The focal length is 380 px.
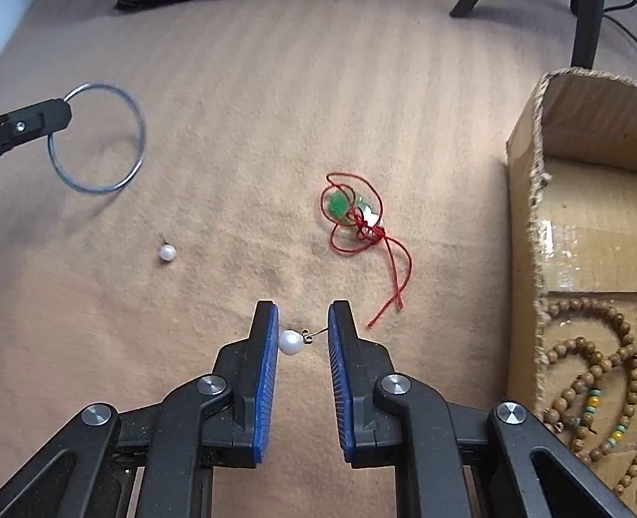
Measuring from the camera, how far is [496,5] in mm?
235

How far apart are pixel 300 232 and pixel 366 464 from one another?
136 millimetres

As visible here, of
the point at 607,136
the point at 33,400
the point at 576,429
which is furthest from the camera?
the point at 33,400

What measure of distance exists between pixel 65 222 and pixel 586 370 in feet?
1.06

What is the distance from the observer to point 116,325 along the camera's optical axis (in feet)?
0.63

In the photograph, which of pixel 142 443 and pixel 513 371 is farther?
pixel 513 371

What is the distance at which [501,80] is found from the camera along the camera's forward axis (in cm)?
21.0

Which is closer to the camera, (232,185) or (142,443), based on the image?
(142,443)

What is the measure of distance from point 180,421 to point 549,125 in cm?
20.2

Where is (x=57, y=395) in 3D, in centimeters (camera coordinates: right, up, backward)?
(-15.8, -9.0, -18.2)

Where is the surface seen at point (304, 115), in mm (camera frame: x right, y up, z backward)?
(-8, 87, -219)

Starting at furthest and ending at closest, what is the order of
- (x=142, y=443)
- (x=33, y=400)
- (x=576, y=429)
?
(x=33, y=400) → (x=576, y=429) → (x=142, y=443)

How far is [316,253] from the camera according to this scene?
0.19m

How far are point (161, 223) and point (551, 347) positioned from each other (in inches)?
8.65

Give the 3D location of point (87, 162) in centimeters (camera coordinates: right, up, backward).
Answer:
(-17.1, 6.7, -23.5)

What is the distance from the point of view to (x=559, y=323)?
154 mm

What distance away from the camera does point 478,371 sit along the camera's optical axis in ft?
0.53

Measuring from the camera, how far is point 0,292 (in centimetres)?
21.1

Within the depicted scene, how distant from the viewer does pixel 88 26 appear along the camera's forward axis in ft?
0.99

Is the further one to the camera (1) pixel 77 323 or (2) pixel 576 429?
(1) pixel 77 323

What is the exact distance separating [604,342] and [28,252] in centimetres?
36.3

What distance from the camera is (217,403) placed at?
0.08 meters

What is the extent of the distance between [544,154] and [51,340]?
1.037 ft
